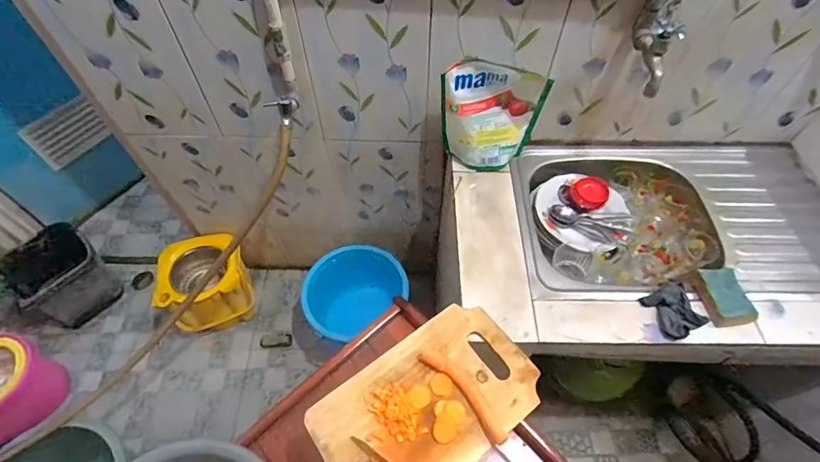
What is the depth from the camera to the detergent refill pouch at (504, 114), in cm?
87.3
